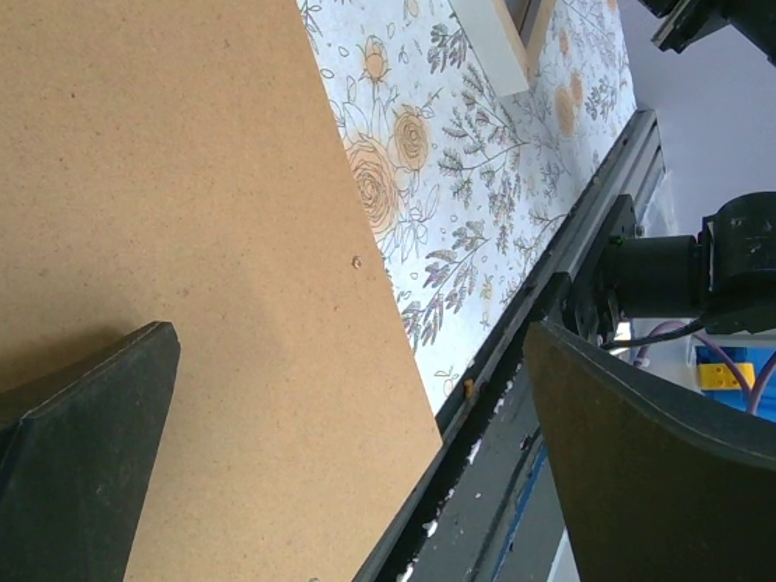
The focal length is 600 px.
From the jaws, how far left or right is the brown backing board at pixel (46, 121)? I need it in cm. Answer in a sentence.
The sideways correction needed to align the end effector with the brown backing board at pixel (46, 121) is 7.2 centimetres left.
How far should the end effector advance along its axis to be level with the brown backing board at pixel (46, 121)? I need it in cm. Answer in a sentence.
The gripper's remaining advance to be level with the brown backing board at pixel (46, 121) is 3.2 centimetres.
